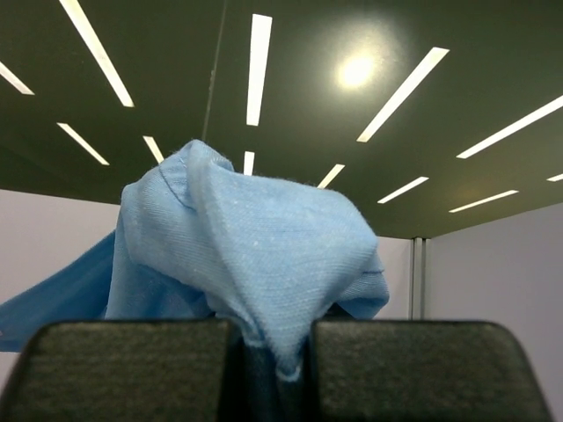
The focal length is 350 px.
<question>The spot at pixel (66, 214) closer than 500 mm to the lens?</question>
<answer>no</answer>
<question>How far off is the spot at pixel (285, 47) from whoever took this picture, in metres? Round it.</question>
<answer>~1.77 m</answer>
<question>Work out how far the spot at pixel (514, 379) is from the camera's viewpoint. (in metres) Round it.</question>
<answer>~0.03 m</answer>
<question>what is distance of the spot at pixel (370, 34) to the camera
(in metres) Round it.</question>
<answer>~1.66 m</answer>
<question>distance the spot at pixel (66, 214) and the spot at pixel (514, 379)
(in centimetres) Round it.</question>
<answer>~70 cm</answer>
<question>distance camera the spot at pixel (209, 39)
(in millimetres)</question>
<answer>~1818 mm</answer>
